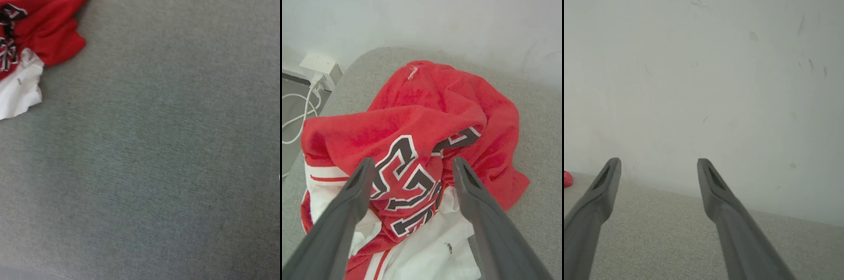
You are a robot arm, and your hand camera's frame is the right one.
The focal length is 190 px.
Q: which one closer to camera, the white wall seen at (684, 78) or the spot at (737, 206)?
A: spot at (737, 206)
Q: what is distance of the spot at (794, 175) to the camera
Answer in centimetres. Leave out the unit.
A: 37.4
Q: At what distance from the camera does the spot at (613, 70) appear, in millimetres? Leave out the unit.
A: 405
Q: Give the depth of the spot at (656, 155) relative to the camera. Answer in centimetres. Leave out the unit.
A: 45.5
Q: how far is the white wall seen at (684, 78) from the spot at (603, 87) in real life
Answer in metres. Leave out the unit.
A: 0.219
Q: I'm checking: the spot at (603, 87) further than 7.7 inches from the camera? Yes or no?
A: Yes.
